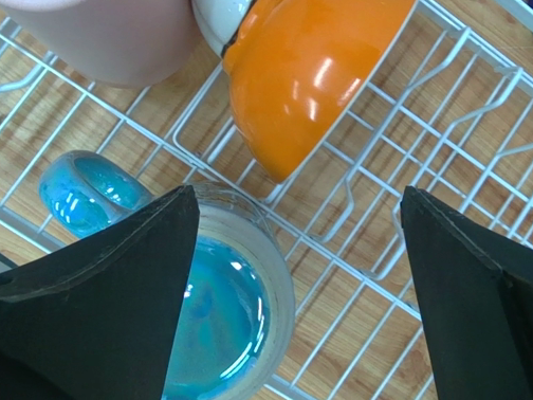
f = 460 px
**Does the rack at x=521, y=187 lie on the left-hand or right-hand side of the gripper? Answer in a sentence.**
The side of the gripper that the rack is on is the right.

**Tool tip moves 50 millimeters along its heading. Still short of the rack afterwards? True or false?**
True

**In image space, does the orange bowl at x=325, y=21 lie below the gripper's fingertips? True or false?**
False.

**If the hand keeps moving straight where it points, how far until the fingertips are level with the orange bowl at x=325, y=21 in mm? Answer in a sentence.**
In the gripper's forward direction, the gap from the tips to the orange bowl measures 74 millimeters.

